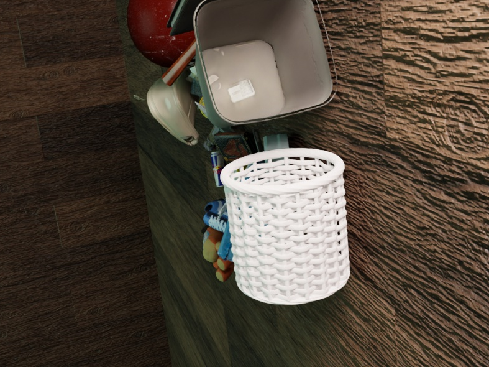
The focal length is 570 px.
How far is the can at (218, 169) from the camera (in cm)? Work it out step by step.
Endpoints: (215, 151), (221, 187)
Actual size ≈ 9.8 cm
Size in the image = √((221 - 215)² + (187 - 151)²) = 36 px
Depth = focal length × actual size / size in the image = 570 × 9.8 / 36 = 155.2 cm
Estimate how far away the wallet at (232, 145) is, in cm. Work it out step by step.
Endpoints: (218, 149), (253, 136)
Actual size ≈ 8.3 cm
Size in the image = √((253 - 218)² + (149 - 136)²) = 37 px
Depth = focal length × actual size / size in the image = 570 × 8.3 / 37 = 127.9 cm
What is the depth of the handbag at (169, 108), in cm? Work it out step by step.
Endpoints: (180, 74), (195, 144)
Actual size ≈ 19.1 cm
Size in the image = √((195 - 180)² + (144 - 74)²) = 72 px
Depth = focal length × actual size / size in the image = 570 × 19.1 / 72 = 151.2 cm
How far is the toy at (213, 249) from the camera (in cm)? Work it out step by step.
Endpoints: (206, 227), (226, 281)
Actual size ≈ 15.9 cm
Size in the image = √((226 - 206)² + (281 - 227)²) = 58 px
Depth = focal length × actual size / size in the image = 570 × 15.9 / 58 = 156.3 cm
